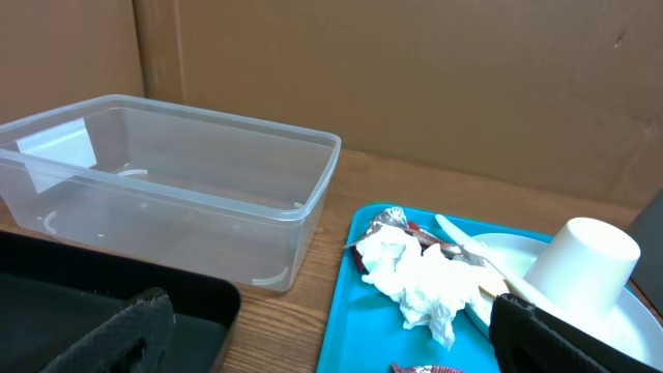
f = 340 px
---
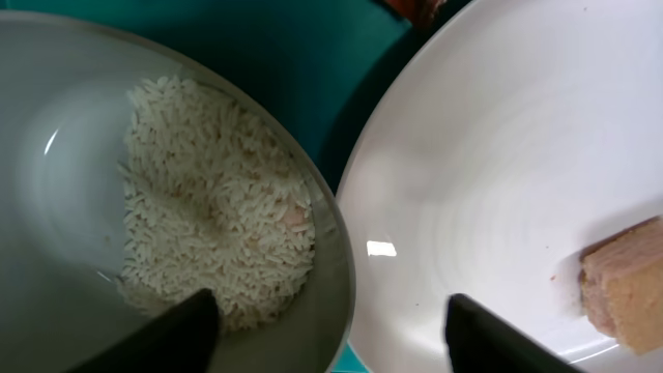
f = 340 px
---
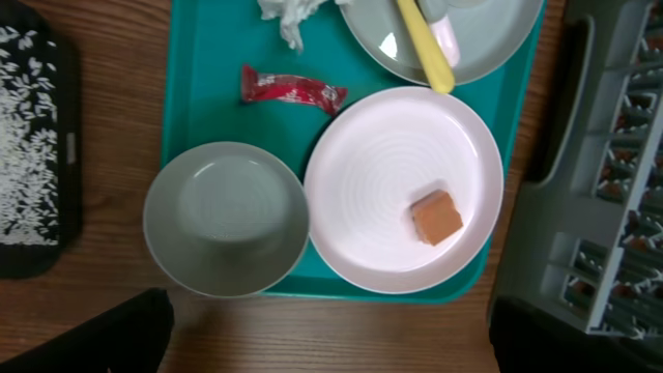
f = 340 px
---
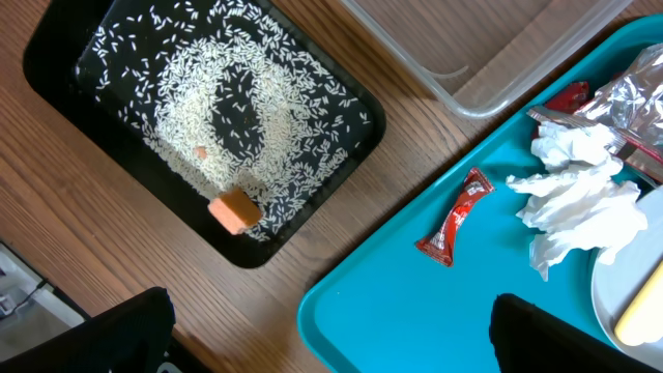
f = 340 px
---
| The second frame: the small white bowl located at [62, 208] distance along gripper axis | 2.9 cm. |
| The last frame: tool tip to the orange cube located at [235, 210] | 21.2 cm. |
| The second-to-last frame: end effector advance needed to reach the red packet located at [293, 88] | 21.3 cm. |
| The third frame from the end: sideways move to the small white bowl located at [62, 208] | Left by 9.2 cm. |
